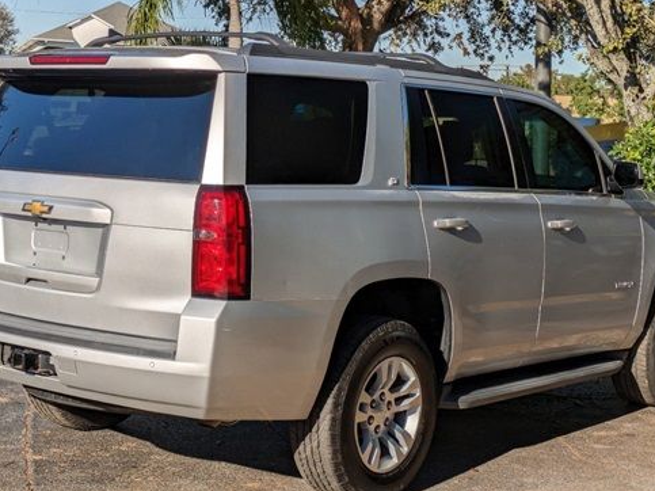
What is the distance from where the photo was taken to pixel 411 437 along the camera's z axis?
5.84 m

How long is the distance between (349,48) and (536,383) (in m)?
16.4

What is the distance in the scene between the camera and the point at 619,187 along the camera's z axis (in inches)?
291

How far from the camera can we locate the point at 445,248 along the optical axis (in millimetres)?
5919

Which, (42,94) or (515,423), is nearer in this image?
(42,94)

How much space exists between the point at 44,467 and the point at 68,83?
1.81 m

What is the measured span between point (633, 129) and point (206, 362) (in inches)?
343

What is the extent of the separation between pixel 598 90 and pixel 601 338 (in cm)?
1873

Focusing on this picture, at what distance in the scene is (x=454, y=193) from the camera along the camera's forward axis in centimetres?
610

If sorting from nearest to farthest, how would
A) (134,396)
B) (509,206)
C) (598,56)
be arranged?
(134,396) < (509,206) < (598,56)

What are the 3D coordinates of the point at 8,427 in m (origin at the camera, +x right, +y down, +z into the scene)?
(-1.68, 0.96, 6.73)

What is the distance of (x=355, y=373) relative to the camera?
546 cm

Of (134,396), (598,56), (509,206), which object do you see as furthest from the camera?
(598,56)

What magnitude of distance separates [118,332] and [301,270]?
78cm

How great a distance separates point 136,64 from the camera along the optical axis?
17.3ft

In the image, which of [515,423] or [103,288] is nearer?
[103,288]

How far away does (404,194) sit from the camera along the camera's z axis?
19.0 feet

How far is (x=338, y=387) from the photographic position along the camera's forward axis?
541cm

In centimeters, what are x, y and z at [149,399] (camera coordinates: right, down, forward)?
(-70, 61, 506)

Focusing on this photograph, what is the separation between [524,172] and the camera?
6.72 m

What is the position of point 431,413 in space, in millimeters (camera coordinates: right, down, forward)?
(482, 773, 5930)

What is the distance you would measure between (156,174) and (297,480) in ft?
5.66

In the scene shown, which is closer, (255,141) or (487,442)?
(255,141)
